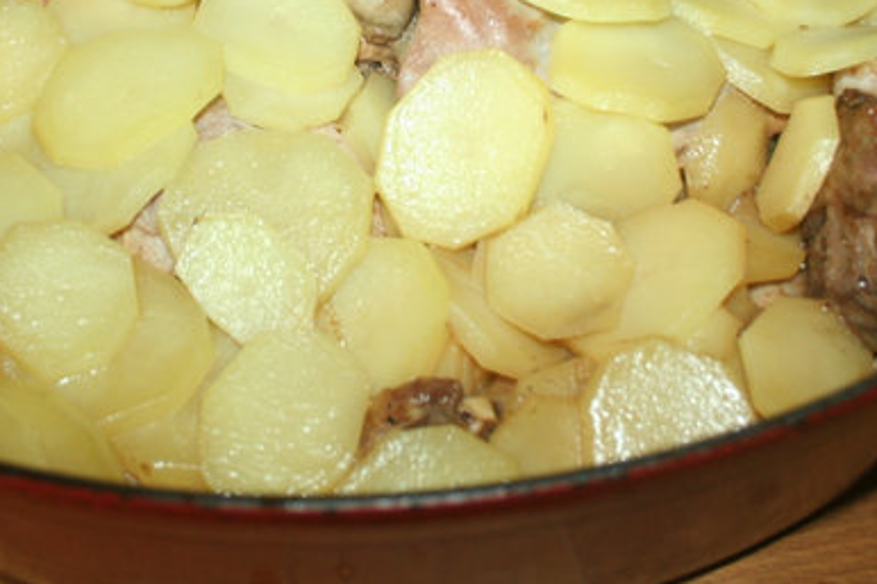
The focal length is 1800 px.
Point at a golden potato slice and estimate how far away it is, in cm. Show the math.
Position in the image: (276, 194)
Edge pixels: (176, 178), (371, 212)
Size in pixels = √((371 − 176)² + (212 − 178)²) = 198 px
Real size ≈ 4.6 cm
Distance = focal length × real size ÷ size in pixels = 1800 × 4.6 ÷ 198 = 41.8 cm
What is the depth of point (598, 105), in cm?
42.2
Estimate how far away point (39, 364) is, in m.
0.396
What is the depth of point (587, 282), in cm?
40.1
